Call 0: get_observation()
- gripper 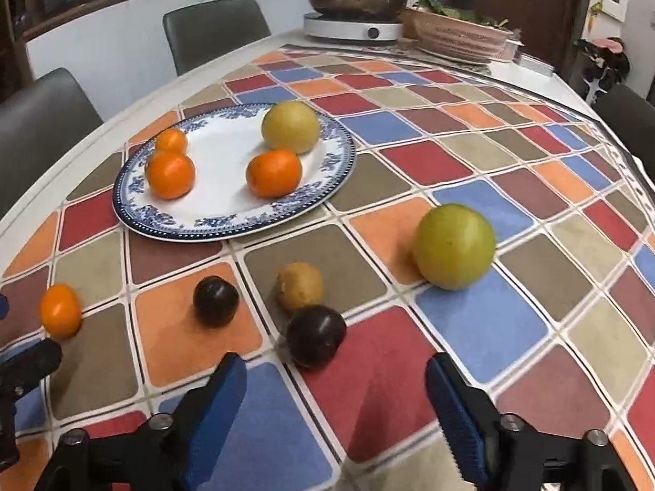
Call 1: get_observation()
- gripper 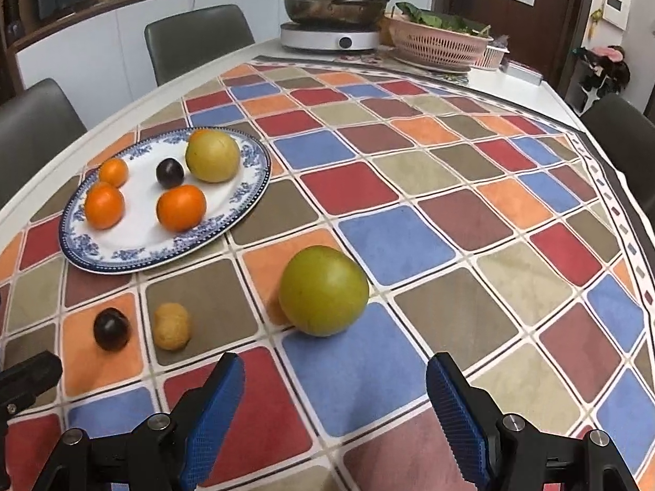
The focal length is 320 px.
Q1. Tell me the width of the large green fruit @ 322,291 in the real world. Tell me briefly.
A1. Something like 0.047 m.

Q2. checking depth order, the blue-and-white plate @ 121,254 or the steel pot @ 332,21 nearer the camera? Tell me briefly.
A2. It's the blue-and-white plate.

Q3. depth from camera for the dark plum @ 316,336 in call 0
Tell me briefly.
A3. Close to 0.144 m.

